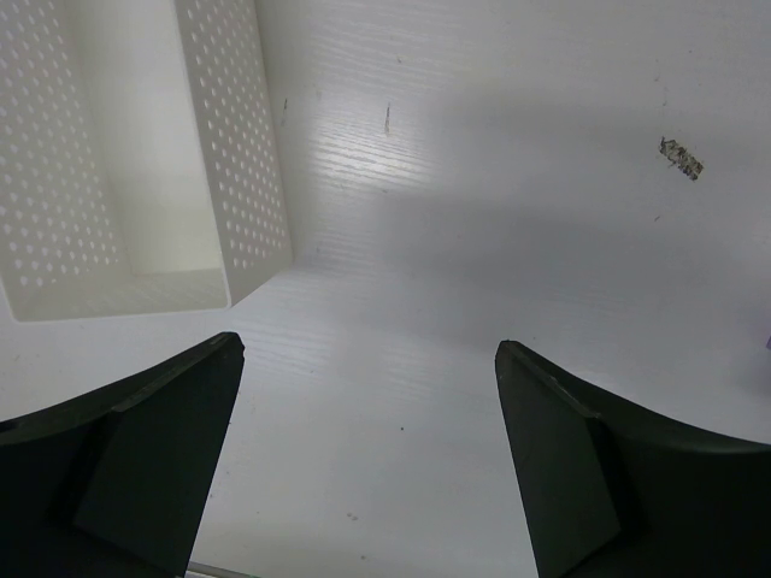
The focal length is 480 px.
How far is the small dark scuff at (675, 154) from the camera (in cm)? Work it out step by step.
Real size ≈ 3.0 cm
Opposite edges: (660, 143), (700, 173)
Apparent size = √((700 − 660)² + (173 − 143)²) = 50 px
Depth = focal length × real size ÷ apparent size = 480 × 3.0 ÷ 50 = 28.8 cm
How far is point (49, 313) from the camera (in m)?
0.24
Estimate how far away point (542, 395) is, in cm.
10.4
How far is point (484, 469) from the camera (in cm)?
34.6
